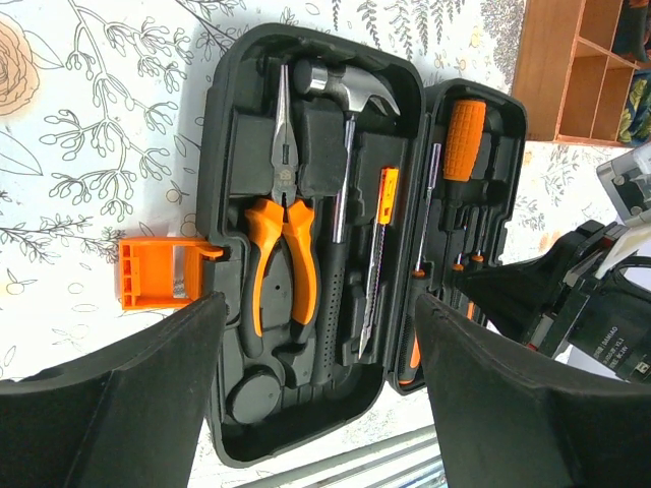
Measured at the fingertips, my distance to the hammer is 14 cm.
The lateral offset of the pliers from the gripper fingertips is 2 cm left.
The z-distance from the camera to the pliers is 22 cm.
